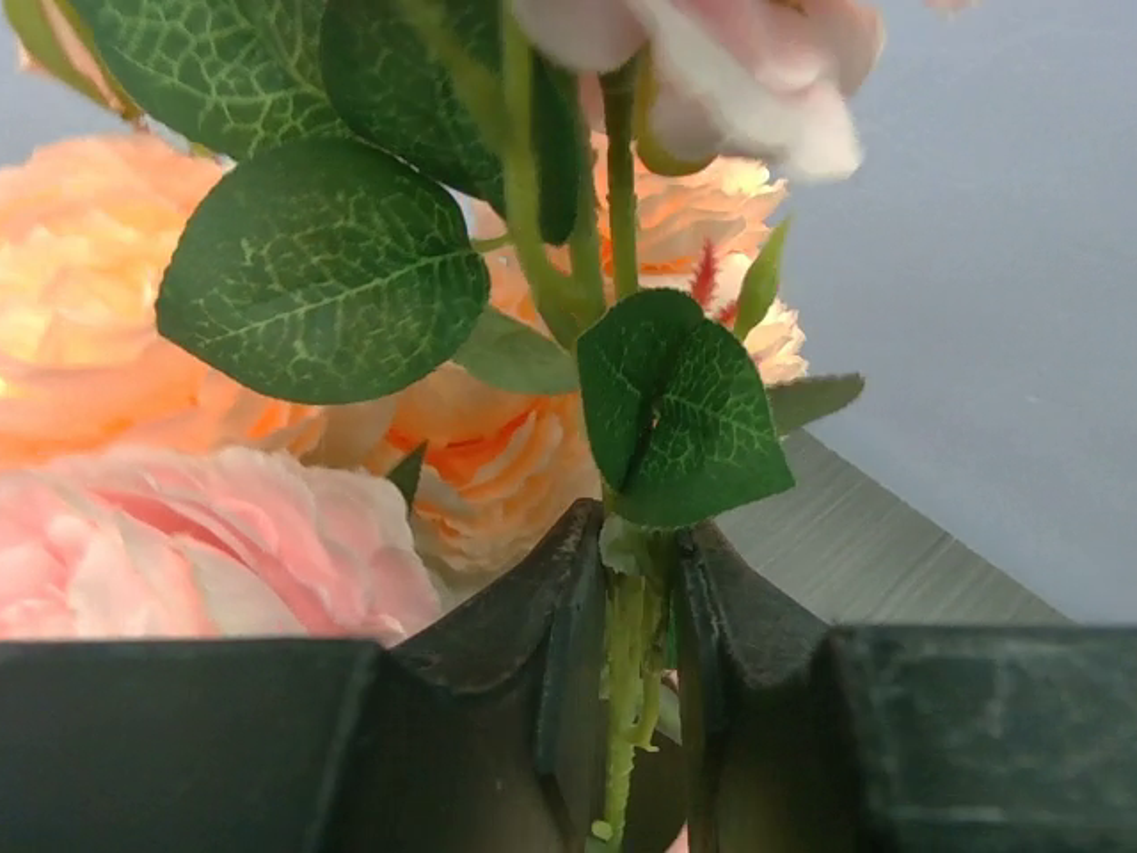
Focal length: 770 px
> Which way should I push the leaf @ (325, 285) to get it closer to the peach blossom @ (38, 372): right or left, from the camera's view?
left
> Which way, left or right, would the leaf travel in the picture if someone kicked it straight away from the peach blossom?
right
